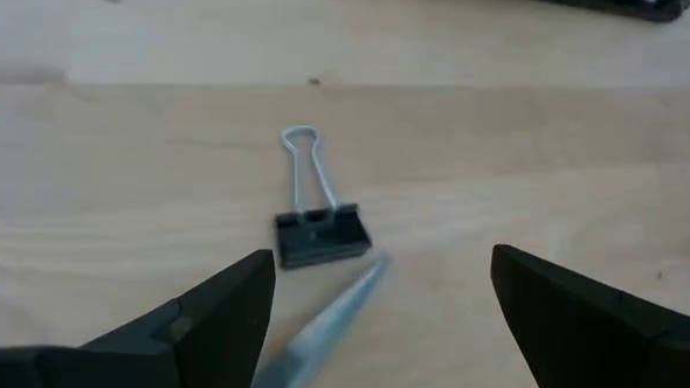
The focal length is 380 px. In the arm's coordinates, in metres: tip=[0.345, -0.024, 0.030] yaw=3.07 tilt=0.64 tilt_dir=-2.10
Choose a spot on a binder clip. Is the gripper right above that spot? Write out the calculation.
Binder clip: at (317, 222)
Going straight down, the gripper lands at: (336, 264)
Offset right in the picture ≈ -0.009 m
Offset up in the picture ≈ 0.016 m
Picture right, in the arm's axes = (cos(yaw), sin(yaw)) = (cos(3.07), sin(3.07)) = (-0.997, 0.072)
Picture up, in the arm's axes = (-sin(yaw), cos(yaw)) = (-0.072, -0.997)
Move = offset right * picture right + offset up * picture up = -0.009 * (-0.997, 0.072) + 0.016 * (-0.072, -0.997) = (0.008, -0.017) m
Target = tip + move = (0.345, -0.024) + (0.008, -0.017) = (0.353, -0.041) m
Distance to move = sqrt(0.008^2 + (-0.017)^2) = 0.019 m
Lined up (within 0.02 m)? 0.019 < 0.02, so yes
